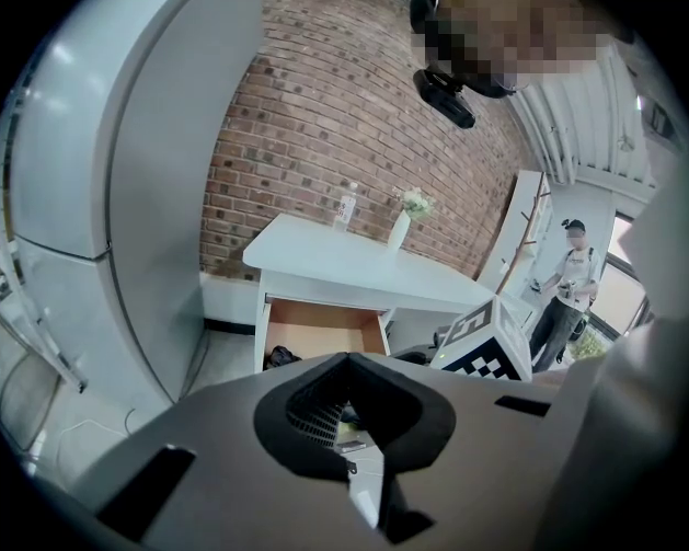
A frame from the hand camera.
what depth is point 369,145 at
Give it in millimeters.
It's roughly 672 mm from the lens.
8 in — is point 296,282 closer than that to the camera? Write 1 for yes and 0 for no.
0
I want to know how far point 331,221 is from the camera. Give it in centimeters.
That's 80.1 cm.
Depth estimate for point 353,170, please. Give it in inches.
About 28.0 in.
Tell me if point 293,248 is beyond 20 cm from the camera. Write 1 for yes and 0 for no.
1
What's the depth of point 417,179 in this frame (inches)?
Around 32.2 in.
